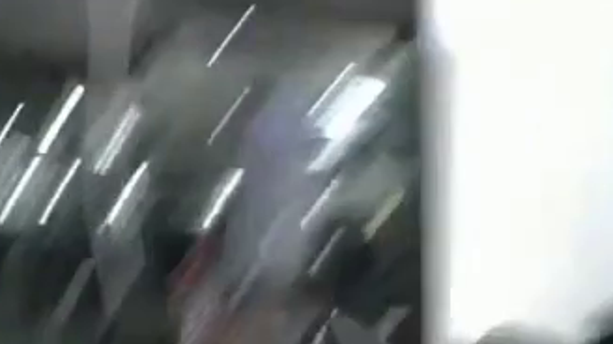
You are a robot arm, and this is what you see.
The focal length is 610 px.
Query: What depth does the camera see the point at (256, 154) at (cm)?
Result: 212.8 cm.
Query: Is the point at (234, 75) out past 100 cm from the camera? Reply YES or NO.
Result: YES.
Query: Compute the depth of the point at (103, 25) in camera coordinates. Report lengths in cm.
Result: 215.0 cm.
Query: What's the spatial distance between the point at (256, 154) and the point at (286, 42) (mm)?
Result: 430 mm.
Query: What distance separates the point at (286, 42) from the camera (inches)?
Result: 88.3 in.
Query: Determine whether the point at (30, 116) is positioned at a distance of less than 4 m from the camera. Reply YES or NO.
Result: YES.
